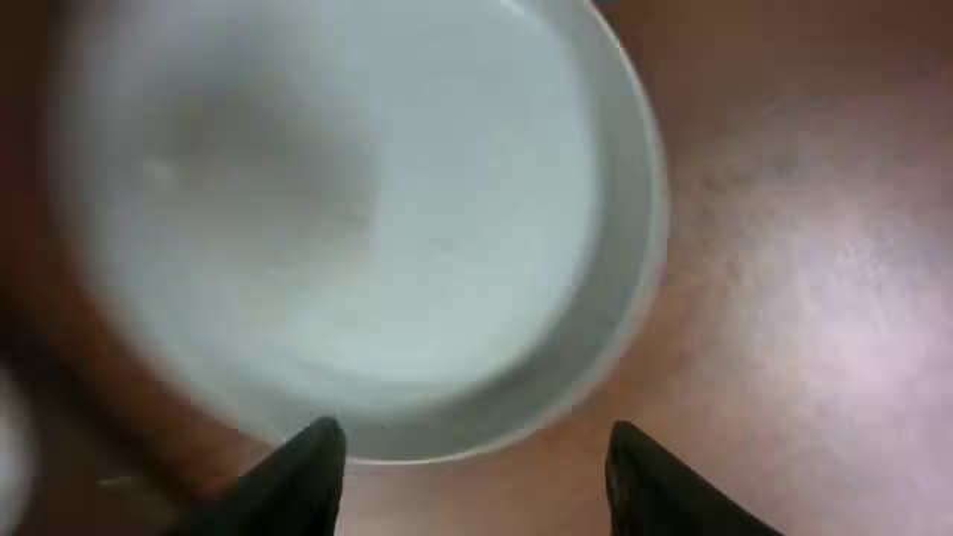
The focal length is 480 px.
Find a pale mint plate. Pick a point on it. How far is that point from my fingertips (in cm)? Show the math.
Where the fingertips would meet: at (471, 443), depth ≈ 9.5 cm
Pale mint plate: at (373, 224), depth ≈ 17.8 cm
Forward = object depth - fingertip depth = 17.8 - 9.5 = 8.3 cm
Right of the fingertips ≈ -3.6 cm
Down from the fingertips ≈ -5.0 cm
Total distance = sqrt(forward^2 + right^2 + down^2) = sqrt(8.3^2 + (-3.6)^2 + (-5.0)^2) = 10.3 cm
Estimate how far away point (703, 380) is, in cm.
19.3
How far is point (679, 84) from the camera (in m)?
0.158
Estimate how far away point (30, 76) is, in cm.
17.1
